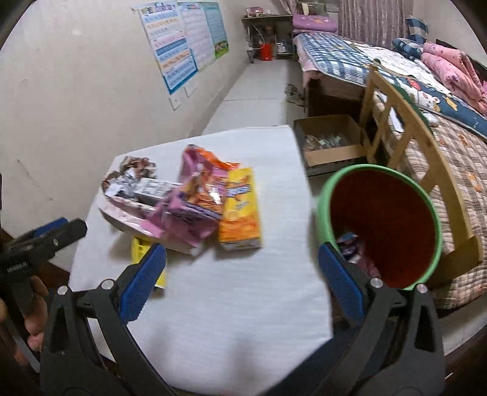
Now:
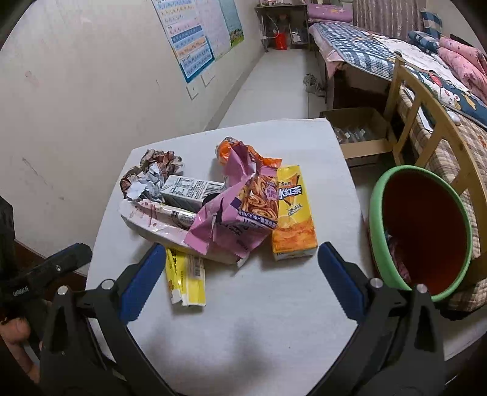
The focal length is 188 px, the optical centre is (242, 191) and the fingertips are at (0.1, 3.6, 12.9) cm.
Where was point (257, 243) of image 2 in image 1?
[206, 233]
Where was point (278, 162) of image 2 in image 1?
[236, 166]
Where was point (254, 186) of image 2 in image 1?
[203, 184]
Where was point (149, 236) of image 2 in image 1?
[120, 226]
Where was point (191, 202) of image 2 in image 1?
[157, 199]
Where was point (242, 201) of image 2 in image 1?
[188, 194]
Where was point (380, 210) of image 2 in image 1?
[328, 206]
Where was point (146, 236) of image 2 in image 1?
[119, 227]
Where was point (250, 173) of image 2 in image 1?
[197, 172]
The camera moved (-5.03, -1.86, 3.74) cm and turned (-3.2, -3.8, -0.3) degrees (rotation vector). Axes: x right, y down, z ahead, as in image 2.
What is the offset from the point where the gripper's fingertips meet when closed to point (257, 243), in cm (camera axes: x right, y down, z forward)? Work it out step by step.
Match in image 1: (206, 233)
Lens distortion: small
Without the rotation = (206, 233) rotated by (3.2, 3.8, 0.3) degrees = (219, 222)
Parallax in x = 219 - 257 = -38 px
Pixels from centre = 219 - 242 = -23 px
Depth = (focal length × move right - pixels from centre × move ahead) / parallax = (188 × (-5.03) - (-23) × 3.74) / (-38) = (-945.64 - (-86.02)) / (-38) = -859.62 / (-38) = 22.6 cm
Right of the camera ≈ 1.9 cm
Down from the camera ≈ 6.4 cm
From the fingertips = (right, down, depth) - fingertips = (1.9, 6.4, 22.6) - (0.1, 3.6, 12.9) = (1.8, 2.8, 9.7) cm
Would the fingertips close on that exact spot? no
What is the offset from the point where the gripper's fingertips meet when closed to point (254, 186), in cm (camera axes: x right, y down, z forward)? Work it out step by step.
Match in image 1: (203, 184)
Lens distortion: small
Without the rotation = (203, 184) rotated by (3.2, 3.8, 0.3) degrees = (216, 173)
Parallax in x = 216 - 254 = -38 px
Pixels from centre = 216 - 242 = -26 px
Depth = (focal length × move right - pixels from centre × move ahead) / parallax = (188 × (-5.03) - (-26) × 3.74) / (-38) = (-945.64 - (-97.24)) / (-38) = -848.4 / (-38) = 22.3 cm
Right of the camera = (x - centre x) × depth / focal length = (254 - 242) × 22.3 / 188 = 1.4 cm
Down from the camera = (y - centre y) × depth / focal length = (186 - 191) × 22.3 / 188 = -0.6 cm
From the fingertips = (right, down, depth) - fingertips = (1.4, -0.6, 22.3) - (0.1, 3.6, 12.9) = (1.3, -4.2, 9.4) cm
Would the fingertips close on that exact spot? no
